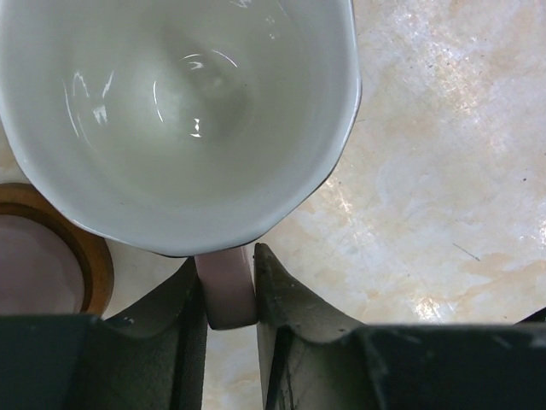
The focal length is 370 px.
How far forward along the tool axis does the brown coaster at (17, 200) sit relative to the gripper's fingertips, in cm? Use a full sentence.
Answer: In the pointing direction, the distance still to close between the jaws and the brown coaster at (17, 200) is 5.5 centimetres.
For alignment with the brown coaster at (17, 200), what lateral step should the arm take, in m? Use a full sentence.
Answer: With respect to the gripper tips, the lateral displacement of the brown coaster at (17, 200) is 0.123 metres left.
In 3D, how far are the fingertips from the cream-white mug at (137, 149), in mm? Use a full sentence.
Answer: From the fingertips, the distance to the cream-white mug at (137, 149) comes to 59 millimetres.
